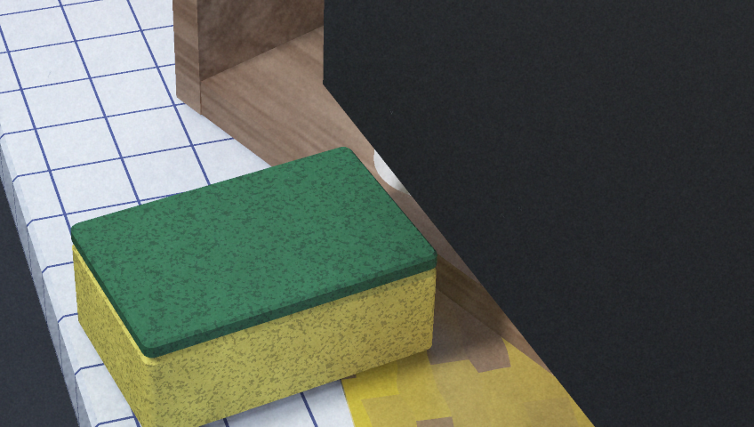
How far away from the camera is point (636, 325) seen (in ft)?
1.36

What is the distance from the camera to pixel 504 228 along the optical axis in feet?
1.51

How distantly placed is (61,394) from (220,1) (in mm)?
1113

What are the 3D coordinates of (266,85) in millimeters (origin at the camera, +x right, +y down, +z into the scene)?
(-41, -47, 751)

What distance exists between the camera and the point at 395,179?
2.306 feet

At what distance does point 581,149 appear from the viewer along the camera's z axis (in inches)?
16.43

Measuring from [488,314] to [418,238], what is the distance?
4.3 cm

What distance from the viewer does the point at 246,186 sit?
2.171 ft

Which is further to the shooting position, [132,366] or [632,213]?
[132,366]

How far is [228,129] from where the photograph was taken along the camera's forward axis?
0.75 m

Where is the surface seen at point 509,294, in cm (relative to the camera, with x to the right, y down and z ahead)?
(3.0, 1.8, 46.8)

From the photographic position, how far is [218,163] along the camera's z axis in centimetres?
74.2

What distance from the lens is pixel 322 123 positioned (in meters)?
0.73

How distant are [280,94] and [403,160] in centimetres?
24.7

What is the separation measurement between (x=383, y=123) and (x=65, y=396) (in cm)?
133.2

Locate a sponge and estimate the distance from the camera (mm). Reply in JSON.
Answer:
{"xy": [252, 289], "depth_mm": 622}

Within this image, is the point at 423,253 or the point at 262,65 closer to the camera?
the point at 423,253

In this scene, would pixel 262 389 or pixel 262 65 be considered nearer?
pixel 262 389
